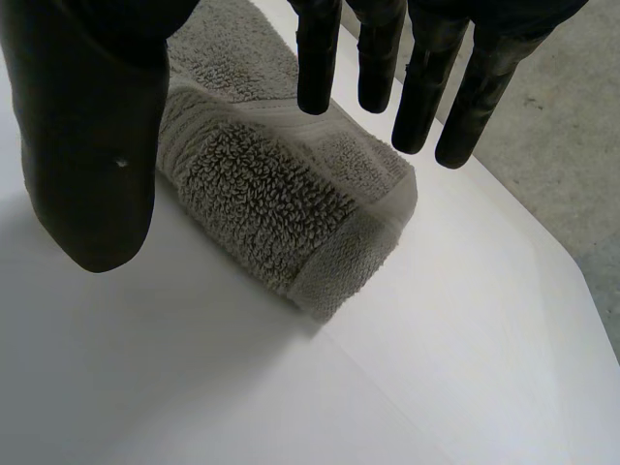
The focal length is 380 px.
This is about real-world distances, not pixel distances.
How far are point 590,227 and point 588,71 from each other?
0.742 ft

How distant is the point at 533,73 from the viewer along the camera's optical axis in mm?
535

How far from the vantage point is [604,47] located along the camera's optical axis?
0.493 m

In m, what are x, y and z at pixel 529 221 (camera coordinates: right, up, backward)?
(0.324, 0.012, -0.552)

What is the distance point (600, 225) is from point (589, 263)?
2.57 inches

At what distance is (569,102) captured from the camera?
53.0 cm

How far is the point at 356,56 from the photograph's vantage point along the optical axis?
543 millimetres

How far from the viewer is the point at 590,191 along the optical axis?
0.557 m

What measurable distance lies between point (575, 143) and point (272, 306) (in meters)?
0.591

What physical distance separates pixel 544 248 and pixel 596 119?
0.661ft

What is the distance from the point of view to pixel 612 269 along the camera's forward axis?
583mm

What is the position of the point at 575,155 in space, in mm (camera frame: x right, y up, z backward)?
(391, 107, -549)

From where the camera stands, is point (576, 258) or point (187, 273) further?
point (576, 258)

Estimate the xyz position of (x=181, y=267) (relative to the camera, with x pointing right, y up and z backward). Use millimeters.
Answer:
(-41, -13, -124)

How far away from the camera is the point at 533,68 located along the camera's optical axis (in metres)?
0.533

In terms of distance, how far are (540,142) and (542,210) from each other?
0.107 m

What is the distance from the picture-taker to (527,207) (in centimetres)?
60.0

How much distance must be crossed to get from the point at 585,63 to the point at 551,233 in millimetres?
248

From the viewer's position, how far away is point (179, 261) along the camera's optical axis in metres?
0.125
